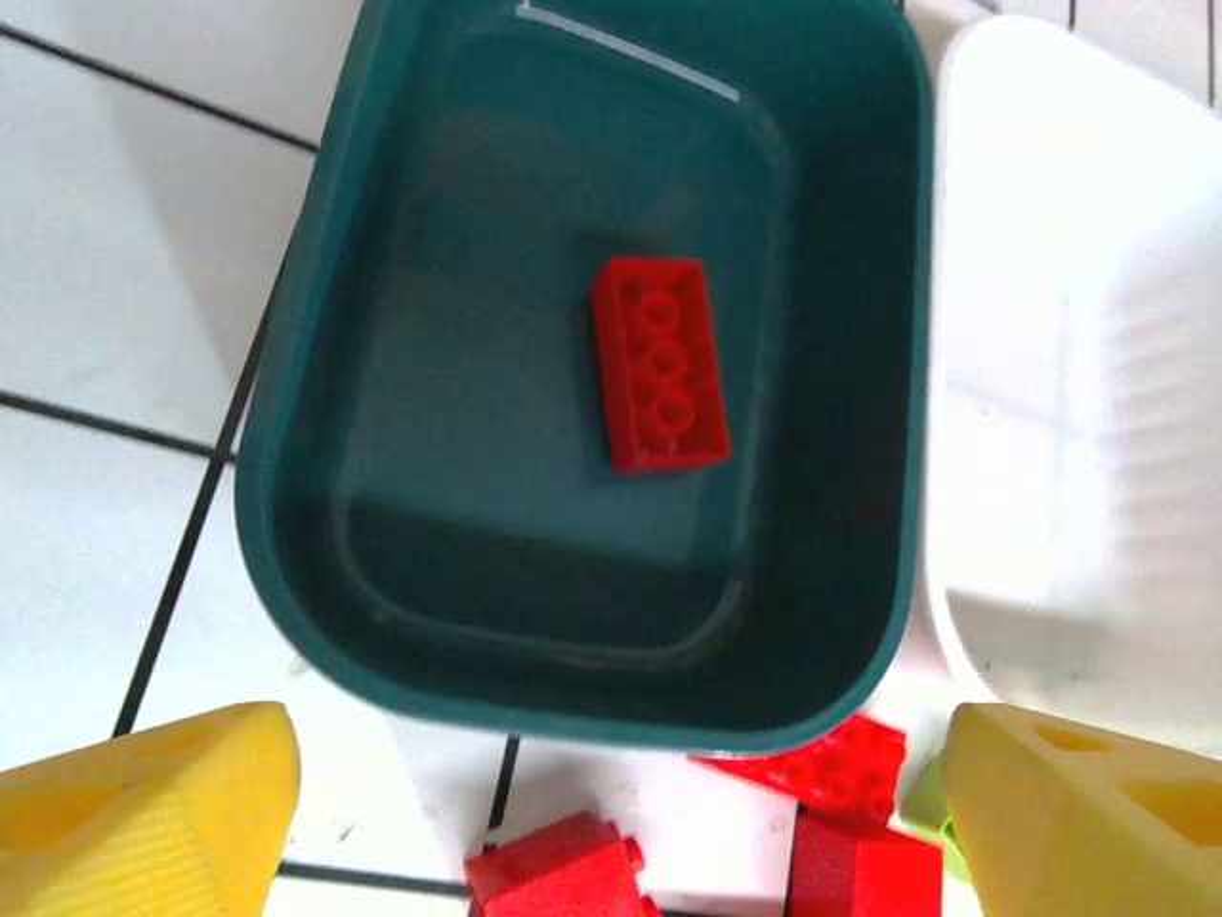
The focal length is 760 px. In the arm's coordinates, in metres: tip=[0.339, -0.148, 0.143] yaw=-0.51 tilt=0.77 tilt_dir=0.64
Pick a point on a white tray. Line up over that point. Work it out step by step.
White tray: at (1070, 383)
Where the gripper would land: (495, 696)
Offset right in the picture ≈ 0.256 m
Offset up in the picture ≈ 0.118 m
Picture right, in the arm's axes = (cos(yaw), sin(yaw)) = (cos(-0.51), sin(-0.51)) = (0.873, -0.488)
Picture up, in the arm's axes = (-sin(yaw), cos(yaw)) = (0.488, 0.873)
Move = offset right × picture right + offset up × picture up = 0.256 × (0.873, -0.488) + 0.118 × (0.488, 0.873) = (0.281, -0.022) m
Target = tip + move = (0.339, -0.148) + (0.281, -0.022) = (0.620, -0.170) m
Distance to move = √(0.281² + (-0.022)²) = 0.282 m
Already lined up (within 0.02 m)? 0.282 ≥ 0.02, so no
